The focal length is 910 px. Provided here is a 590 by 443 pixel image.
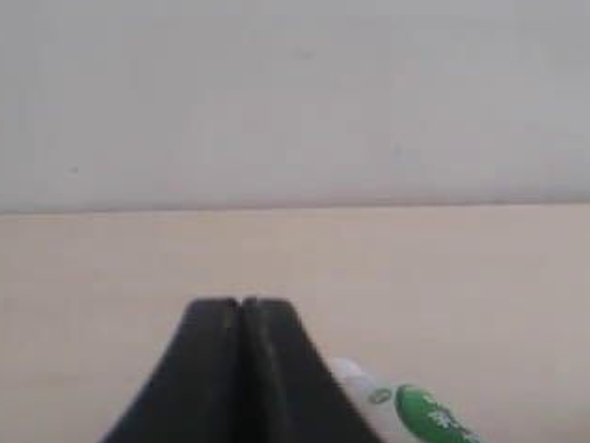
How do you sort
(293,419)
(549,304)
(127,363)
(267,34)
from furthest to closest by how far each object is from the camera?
(267,34)
(549,304)
(127,363)
(293,419)

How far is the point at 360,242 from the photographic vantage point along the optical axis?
0.677 meters

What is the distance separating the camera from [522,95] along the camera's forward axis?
2.378 ft

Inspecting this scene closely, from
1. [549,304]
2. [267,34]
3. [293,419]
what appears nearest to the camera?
[293,419]

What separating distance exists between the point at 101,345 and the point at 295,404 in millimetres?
466

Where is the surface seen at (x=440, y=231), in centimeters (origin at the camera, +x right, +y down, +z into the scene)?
(10.8, 0.7, 69.8)

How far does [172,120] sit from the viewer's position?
68.9 cm

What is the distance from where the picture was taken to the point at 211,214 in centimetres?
70.8

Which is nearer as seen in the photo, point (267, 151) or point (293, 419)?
point (293, 419)

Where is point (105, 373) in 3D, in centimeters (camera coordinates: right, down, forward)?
(-10.6, 8.4, 51.6)

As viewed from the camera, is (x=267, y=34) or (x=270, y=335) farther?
(x=267, y=34)

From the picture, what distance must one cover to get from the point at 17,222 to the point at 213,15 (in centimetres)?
21.3

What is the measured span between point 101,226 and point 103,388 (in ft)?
0.657

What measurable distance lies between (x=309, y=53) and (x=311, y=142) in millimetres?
74

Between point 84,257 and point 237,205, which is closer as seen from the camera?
point 84,257

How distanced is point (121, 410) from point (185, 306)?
10.8 cm

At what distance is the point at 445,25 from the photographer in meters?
0.685

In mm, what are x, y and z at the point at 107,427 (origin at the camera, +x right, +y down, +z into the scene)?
(-96, 104, 475)

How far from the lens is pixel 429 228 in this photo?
0.704 metres

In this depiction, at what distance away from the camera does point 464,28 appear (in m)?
0.689

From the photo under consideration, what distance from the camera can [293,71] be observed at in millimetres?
685

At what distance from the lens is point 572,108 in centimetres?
73.8

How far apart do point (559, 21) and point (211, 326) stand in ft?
2.129
